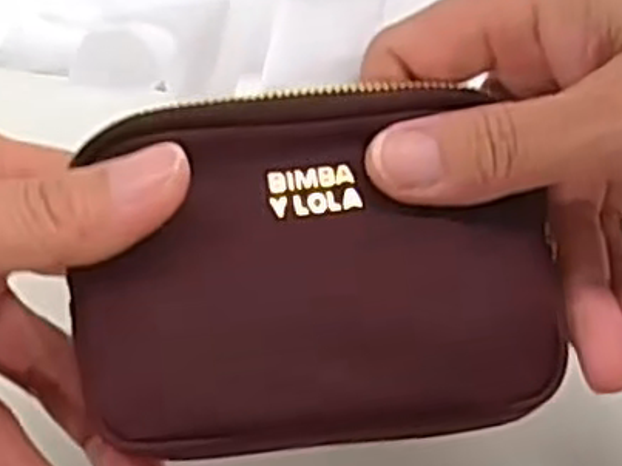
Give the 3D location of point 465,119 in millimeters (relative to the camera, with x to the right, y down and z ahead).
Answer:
(35, -26, 221)

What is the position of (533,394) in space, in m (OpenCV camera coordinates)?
(0.051, 0.037, 0.221)

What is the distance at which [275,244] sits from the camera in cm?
22.3

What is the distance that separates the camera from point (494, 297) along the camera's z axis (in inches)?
8.83

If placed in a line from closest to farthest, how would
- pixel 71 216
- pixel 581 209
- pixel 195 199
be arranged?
pixel 71 216
pixel 195 199
pixel 581 209

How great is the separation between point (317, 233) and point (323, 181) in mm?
14

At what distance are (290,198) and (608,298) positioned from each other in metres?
0.08

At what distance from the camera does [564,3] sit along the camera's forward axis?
0.21m

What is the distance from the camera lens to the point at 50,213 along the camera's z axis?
204 millimetres

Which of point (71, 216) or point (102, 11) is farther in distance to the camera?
point (102, 11)

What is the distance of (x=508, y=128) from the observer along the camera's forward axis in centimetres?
21.6

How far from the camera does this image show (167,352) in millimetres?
210

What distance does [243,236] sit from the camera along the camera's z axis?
223mm

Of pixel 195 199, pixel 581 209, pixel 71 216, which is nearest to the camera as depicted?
pixel 71 216

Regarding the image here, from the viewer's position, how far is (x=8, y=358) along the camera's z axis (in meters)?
0.25

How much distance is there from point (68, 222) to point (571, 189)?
12.8cm

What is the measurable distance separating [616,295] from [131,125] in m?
0.13

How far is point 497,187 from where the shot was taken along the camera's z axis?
0.22 metres

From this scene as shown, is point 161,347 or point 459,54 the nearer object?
point 161,347

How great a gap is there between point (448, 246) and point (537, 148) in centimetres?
3.1

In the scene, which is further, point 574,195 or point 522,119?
point 574,195

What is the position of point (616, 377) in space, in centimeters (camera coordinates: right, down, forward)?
(7.3, 3.4, 22.8)

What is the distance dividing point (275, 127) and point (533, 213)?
0.218 feet
